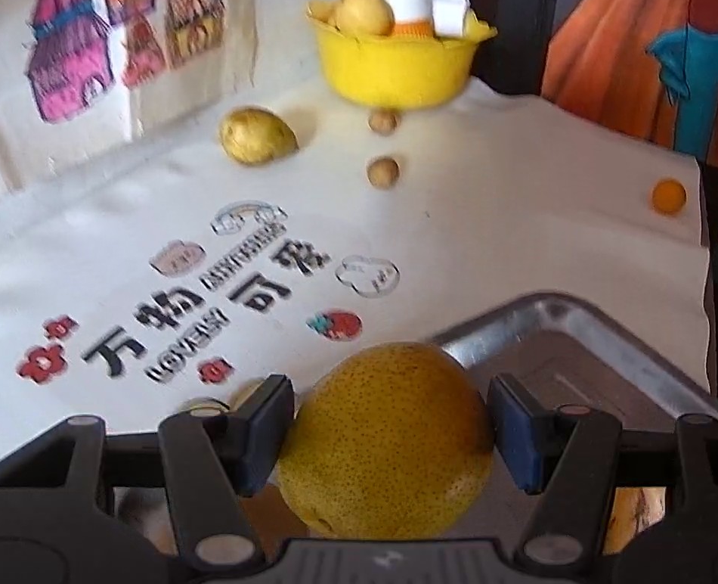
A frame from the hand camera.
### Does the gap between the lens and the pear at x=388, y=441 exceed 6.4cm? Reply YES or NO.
YES

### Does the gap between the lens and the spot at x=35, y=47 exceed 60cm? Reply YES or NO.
NO

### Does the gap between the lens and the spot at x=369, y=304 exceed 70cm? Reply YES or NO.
NO

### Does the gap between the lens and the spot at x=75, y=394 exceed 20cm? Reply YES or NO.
YES

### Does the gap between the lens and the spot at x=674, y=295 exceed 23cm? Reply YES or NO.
YES

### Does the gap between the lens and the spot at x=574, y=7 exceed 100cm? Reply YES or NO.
NO

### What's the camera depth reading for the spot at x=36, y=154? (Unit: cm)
36.2cm

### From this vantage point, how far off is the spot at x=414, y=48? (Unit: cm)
52.2cm

